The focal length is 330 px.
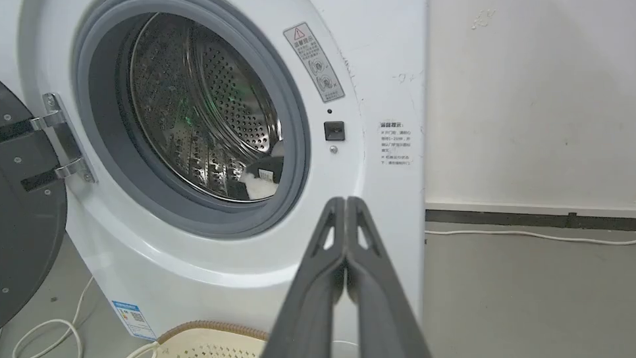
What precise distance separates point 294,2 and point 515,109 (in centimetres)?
64.0

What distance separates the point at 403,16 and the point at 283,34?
127 mm

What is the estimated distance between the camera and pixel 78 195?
0.552m

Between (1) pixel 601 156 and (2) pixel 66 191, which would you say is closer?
(2) pixel 66 191

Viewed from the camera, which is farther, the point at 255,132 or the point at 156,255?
the point at 255,132

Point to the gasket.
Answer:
(214, 220)

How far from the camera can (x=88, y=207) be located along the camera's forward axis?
559 mm

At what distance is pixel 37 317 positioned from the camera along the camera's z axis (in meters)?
0.843

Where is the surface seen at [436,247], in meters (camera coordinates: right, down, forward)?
(0.324, 0.183, 0.850)

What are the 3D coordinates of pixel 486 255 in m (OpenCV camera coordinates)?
(0.435, 0.193, 0.791)

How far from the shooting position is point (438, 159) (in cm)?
85.6

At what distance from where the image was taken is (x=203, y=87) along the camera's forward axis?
700 mm

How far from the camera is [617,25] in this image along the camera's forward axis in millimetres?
636

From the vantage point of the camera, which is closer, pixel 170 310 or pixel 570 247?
pixel 170 310

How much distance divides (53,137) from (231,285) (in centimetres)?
34.2

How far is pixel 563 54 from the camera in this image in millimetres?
683

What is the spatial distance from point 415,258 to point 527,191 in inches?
23.62

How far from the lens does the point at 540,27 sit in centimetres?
68.1
